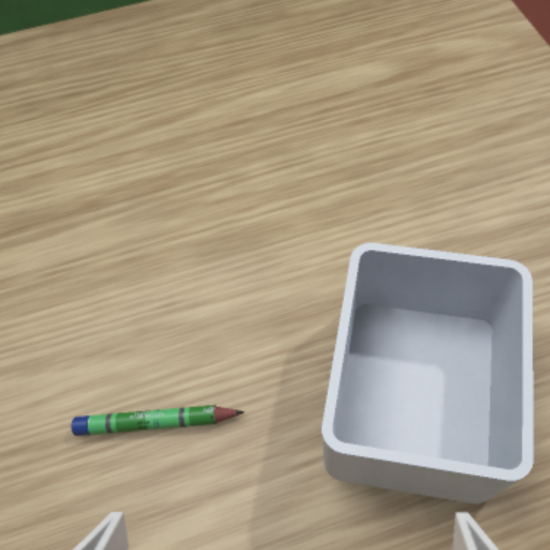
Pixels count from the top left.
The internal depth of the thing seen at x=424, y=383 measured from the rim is 2.9 in.
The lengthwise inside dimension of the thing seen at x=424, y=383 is 5.1 in.
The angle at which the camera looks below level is 58°.
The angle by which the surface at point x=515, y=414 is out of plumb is 1°.
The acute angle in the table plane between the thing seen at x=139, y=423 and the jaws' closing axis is 5°.
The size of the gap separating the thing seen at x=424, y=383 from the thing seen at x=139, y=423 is 2.4 in.
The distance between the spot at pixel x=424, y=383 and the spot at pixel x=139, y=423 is 8.1 in.
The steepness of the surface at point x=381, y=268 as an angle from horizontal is 90°.
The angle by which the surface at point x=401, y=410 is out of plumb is 90°.
